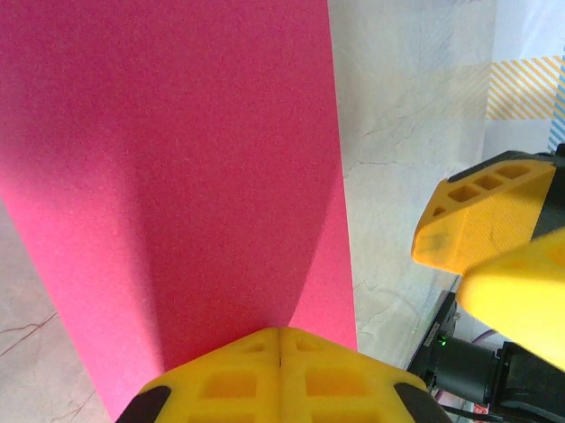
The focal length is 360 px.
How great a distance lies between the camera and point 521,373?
1.148 feet

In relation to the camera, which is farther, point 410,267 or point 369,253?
point 410,267

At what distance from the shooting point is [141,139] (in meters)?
0.065

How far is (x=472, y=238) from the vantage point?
14.3cm

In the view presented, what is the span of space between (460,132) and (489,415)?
0.300 metres

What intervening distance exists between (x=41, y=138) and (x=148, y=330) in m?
0.045

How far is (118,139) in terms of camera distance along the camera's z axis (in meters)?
0.064

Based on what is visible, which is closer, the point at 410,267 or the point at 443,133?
the point at 410,267

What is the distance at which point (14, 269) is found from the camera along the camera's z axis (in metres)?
0.079

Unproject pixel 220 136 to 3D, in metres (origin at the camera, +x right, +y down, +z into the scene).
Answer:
(-0.013, -0.016, 0.076)

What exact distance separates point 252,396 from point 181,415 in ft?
0.049

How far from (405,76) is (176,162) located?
0.736 feet

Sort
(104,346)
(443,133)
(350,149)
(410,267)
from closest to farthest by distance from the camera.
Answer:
1. (104,346)
2. (350,149)
3. (410,267)
4. (443,133)

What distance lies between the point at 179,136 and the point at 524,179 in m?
0.136

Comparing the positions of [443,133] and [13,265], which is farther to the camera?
[443,133]

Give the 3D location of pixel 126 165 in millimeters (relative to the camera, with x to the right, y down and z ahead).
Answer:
(-29, -9, 65)

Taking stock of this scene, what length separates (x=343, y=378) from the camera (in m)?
0.071

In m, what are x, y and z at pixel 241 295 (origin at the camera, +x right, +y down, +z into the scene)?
(-0.010, 0.021, 0.089)

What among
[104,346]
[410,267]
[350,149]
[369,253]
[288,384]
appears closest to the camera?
[288,384]

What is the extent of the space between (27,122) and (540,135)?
26.12 inches

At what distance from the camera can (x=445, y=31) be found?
0.304 metres

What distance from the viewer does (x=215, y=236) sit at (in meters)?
0.080

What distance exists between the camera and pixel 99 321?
0.084 metres
